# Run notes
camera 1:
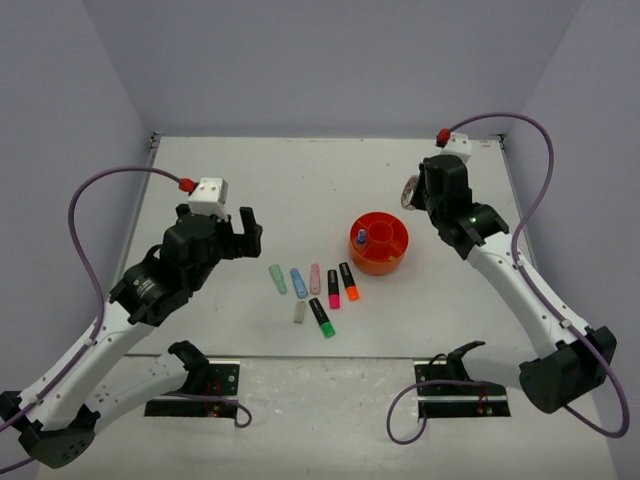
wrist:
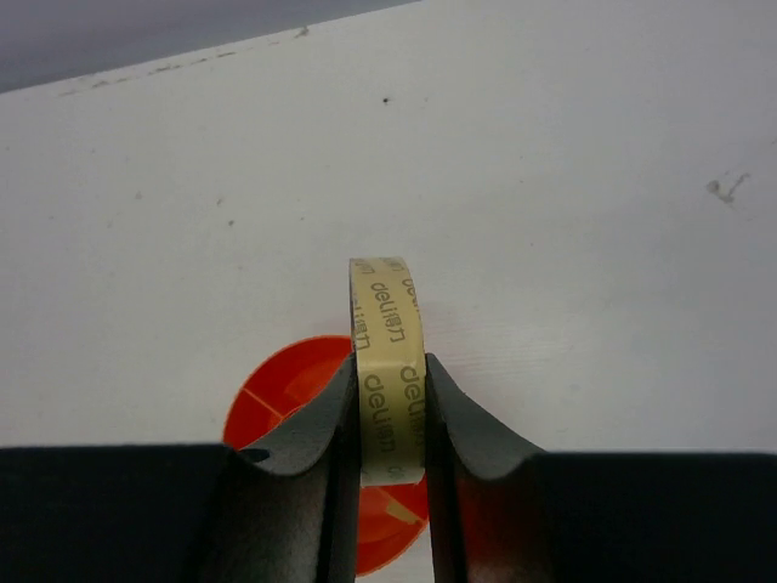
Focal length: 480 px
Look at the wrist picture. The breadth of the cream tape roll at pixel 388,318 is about 1.7cm.
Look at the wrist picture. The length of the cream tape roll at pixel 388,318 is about 6.8cm.
